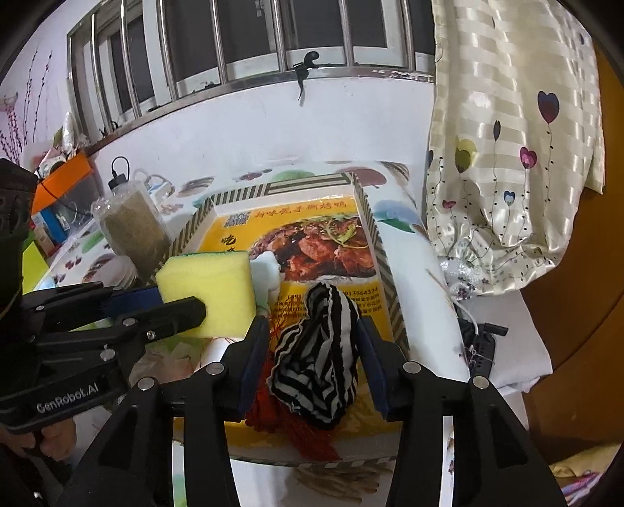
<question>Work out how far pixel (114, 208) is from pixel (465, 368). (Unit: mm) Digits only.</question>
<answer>376</answer>
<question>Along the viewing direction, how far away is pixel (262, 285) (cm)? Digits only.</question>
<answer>17.3</answer>
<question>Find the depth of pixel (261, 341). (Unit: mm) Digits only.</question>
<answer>103</answer>
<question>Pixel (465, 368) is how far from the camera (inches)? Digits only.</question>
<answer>5.9</answer>
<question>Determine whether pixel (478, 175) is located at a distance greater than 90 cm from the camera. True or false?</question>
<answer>false</answer>
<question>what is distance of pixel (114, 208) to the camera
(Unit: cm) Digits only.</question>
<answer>19.5</answer>
